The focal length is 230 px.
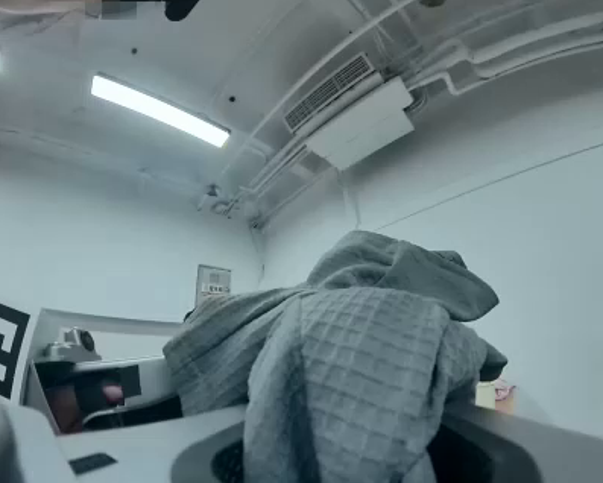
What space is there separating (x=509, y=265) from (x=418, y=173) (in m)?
1.172

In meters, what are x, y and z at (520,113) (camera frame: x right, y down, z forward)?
(1.733, -1.191, 1.308)

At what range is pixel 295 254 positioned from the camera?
10.040ft

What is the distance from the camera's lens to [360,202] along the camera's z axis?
2.444 metres

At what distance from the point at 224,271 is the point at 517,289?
10.974ft

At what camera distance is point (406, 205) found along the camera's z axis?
6.442ft

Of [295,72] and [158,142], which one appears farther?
[158,142]

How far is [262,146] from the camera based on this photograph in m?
2.722

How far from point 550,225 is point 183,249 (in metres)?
3.790

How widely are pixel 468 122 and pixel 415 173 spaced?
0.708m

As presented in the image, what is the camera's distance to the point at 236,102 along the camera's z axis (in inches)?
94.06

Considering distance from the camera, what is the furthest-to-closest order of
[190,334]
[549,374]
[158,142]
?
[158,142] > [549,374] > [190,334]

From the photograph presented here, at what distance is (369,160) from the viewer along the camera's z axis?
2522mm

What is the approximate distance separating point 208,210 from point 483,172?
3.428 metres

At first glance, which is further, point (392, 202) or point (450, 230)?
point (392, 202)

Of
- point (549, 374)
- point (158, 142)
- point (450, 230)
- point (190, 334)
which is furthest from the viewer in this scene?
point (158, 142)

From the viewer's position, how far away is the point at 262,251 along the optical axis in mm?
3765

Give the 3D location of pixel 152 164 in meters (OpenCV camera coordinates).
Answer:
(-1.940, -1.019, 2.851)

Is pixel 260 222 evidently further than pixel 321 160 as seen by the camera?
Yes

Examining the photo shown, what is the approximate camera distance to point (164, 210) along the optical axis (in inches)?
119.01

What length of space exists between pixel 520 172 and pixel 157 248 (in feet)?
12.456

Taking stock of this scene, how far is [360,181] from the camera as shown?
8.321ft

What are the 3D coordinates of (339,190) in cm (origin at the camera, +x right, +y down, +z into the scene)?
(43.8, -61.3, 272.3)
